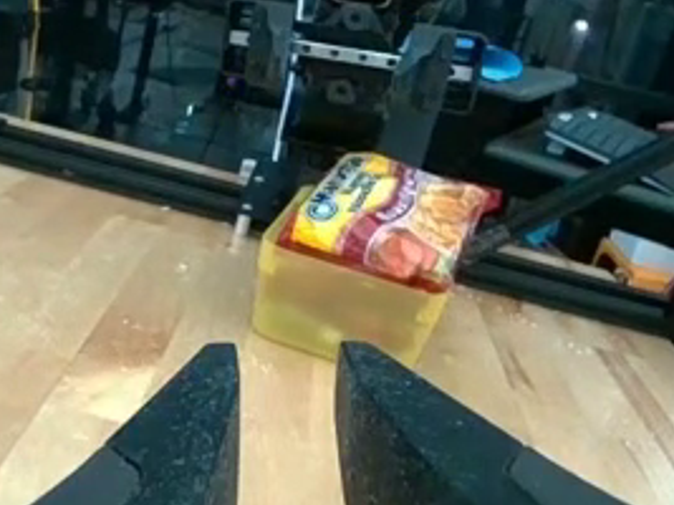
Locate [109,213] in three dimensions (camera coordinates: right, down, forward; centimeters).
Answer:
(-20.5, -3.5, 71.2)

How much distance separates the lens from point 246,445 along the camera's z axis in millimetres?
444

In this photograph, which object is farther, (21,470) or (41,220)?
(41,220)

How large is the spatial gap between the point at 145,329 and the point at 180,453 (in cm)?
47.2

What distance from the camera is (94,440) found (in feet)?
1.321

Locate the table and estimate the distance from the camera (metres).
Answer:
(74,299), 0.540 metres

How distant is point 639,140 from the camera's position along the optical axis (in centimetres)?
127.8

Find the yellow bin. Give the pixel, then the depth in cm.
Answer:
(347, 306), 54.7 cm

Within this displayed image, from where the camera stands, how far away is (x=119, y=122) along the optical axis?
10.766 ft

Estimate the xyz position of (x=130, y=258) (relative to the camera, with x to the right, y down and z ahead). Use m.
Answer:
(-0.164, 0.005, 0.628)

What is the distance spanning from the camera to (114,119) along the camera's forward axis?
10.744 ft

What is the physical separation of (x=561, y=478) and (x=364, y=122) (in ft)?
2.193

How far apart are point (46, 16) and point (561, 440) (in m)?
2.380

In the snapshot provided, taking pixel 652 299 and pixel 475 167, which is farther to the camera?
pixel 475 167

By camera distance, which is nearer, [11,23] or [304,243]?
[304,243]

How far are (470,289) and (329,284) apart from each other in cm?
26.9

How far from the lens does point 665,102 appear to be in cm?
359.3

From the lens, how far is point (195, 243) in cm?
70.5

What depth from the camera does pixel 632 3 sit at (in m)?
3.657
